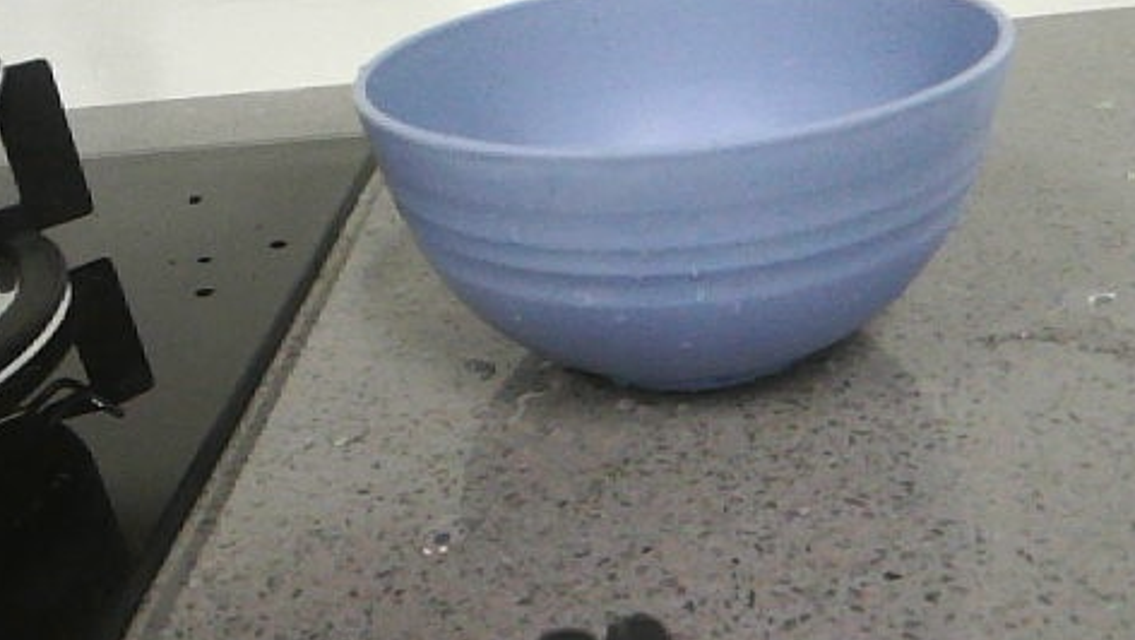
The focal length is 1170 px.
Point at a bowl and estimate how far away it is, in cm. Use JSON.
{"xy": [686, 174], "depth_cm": 21.4}
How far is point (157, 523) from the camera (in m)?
0.249
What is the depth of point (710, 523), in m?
0.239
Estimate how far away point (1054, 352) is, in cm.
28.4
